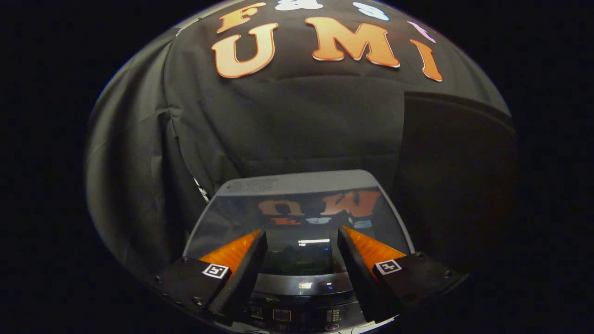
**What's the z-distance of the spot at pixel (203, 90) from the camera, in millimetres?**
I'd estimate 504 mm.

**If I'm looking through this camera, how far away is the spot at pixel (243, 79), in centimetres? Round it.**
About 49 cm.

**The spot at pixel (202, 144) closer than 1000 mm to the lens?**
yes

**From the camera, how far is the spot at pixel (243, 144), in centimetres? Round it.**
65 cm or so.

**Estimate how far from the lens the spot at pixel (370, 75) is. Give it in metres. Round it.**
Estimated at 0.44 m.

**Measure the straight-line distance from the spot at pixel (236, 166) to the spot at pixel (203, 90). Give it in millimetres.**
My estimate is 498 mm.

